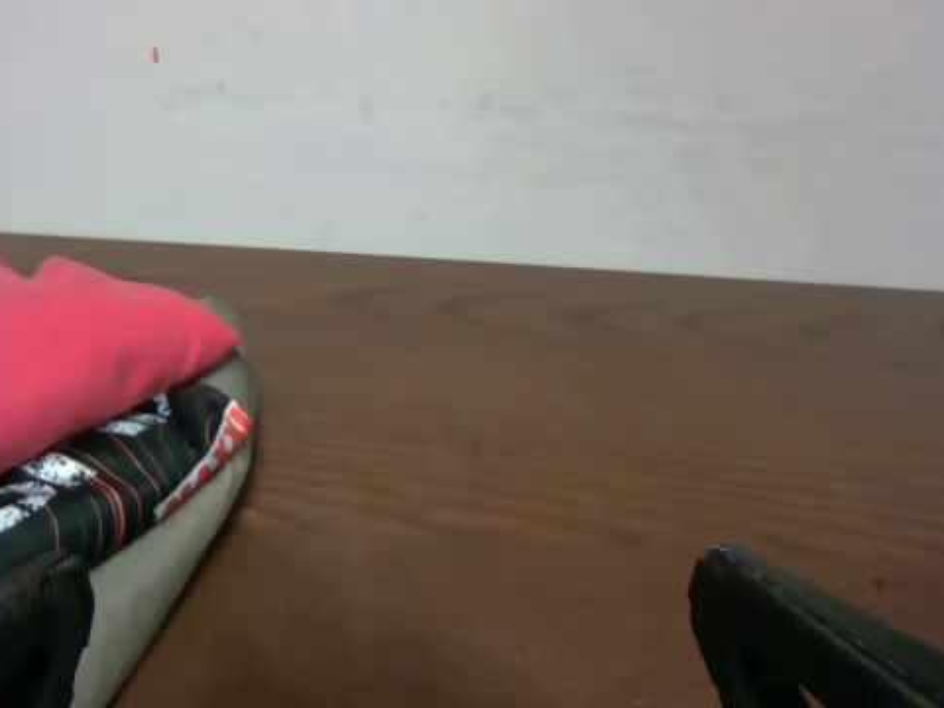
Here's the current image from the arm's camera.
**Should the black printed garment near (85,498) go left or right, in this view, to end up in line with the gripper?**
Right.

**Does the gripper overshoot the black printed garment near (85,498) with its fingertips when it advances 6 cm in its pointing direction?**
No.

